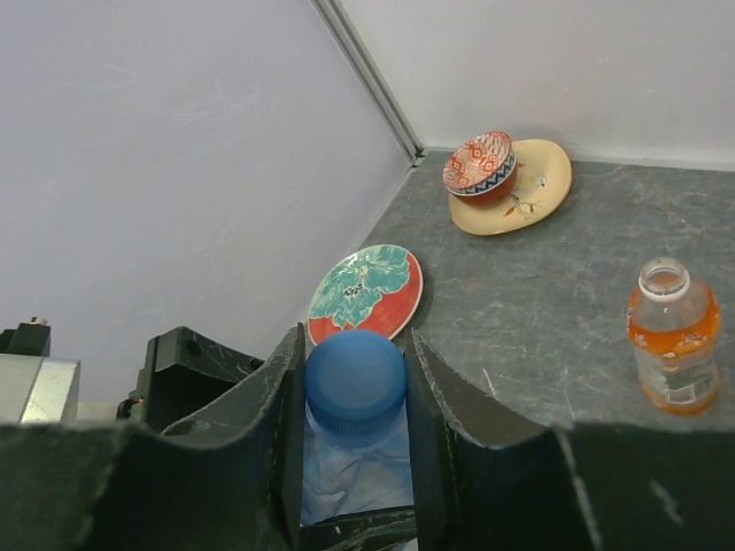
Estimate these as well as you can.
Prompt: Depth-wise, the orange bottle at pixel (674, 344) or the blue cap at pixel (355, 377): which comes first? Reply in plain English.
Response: Of the two, the orange bottle at pixel (674, 344) and the blue cap at pixel (355, 377), the one nearest the camera is the blue cap.

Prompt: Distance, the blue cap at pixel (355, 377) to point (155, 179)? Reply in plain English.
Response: The direct distance between the blue cap at pixel (355, 377) and point (155, 179) works out to 0.642 meters.

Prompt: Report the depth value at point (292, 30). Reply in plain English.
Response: The distance between the lens and point (292, 30) is 0.741 meters.

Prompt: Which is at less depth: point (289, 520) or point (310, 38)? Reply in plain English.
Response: Weighing point (289, 520) against point (310, 38) for camera distance, the nearer is point (289, 520).

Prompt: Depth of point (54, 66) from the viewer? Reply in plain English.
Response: From where the picture was taken, point (54, 66) is about 0.551 meters away.

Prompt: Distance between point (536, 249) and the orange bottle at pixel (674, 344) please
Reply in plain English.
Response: Point (536, 249) and the orange bottle at pixel (674, 344) sit about 0.324 meters from each other.

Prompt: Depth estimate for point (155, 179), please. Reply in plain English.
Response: The z-distance from the camera to point (155, 179) is 0.660 meters.

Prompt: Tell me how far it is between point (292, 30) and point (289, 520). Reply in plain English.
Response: The Euclidean distance from point (292, 30) to point (289, 520) measures 0.809 meters.

